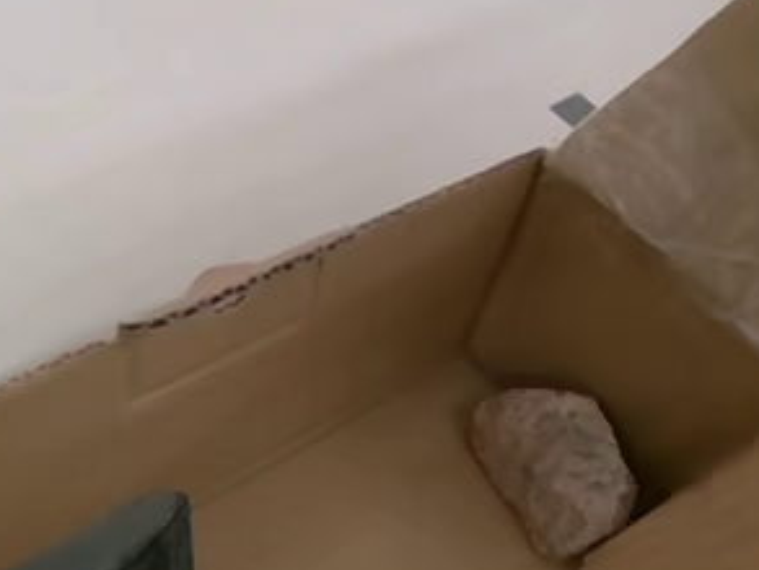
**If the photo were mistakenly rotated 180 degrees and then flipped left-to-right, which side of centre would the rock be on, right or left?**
right

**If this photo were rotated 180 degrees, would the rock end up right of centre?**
no

